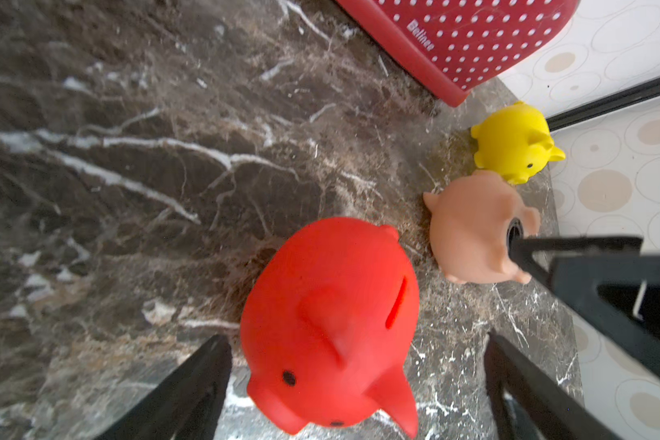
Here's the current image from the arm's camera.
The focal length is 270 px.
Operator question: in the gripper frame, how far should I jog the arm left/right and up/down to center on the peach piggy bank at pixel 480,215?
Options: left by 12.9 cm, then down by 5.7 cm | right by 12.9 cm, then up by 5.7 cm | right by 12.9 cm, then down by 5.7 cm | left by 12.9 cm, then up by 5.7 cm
right by 12.9 cm, then down by 5.7 cm
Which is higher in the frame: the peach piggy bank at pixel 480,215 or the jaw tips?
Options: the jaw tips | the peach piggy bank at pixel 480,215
the peach piggy bank at pixel 480,215
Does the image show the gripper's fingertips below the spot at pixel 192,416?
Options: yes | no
no
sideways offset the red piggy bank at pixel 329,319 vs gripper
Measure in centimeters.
Left by 1.3 cm.
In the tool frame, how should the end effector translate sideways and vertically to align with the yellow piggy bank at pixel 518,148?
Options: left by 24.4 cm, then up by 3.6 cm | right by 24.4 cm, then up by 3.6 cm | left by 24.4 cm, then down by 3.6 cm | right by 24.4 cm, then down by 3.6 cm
right by 24.4 cm, then down by 3.6 cm
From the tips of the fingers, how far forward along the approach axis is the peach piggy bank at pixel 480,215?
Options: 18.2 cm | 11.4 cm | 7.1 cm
18.2 cm
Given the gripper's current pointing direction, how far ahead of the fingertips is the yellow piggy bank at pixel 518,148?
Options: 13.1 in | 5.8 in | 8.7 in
13.1 in
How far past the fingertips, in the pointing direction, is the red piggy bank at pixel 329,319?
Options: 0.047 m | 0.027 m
0.027 m
